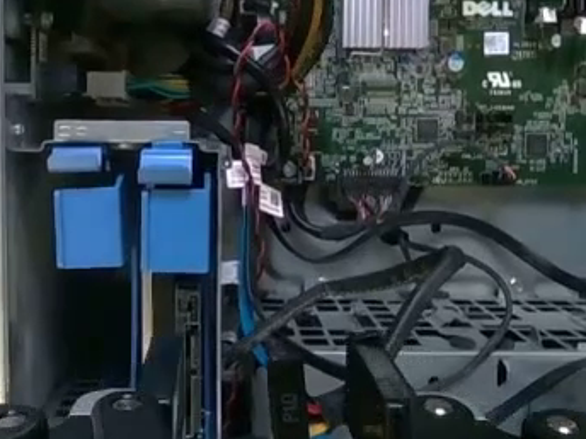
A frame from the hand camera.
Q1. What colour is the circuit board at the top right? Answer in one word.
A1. Green

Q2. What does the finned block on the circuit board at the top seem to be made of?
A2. It seems to be made of metal.

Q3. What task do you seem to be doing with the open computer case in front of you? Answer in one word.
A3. Disassembly

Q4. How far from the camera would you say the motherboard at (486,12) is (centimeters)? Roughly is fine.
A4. ~36 cm.

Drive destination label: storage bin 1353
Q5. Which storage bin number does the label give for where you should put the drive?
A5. Bin 1353

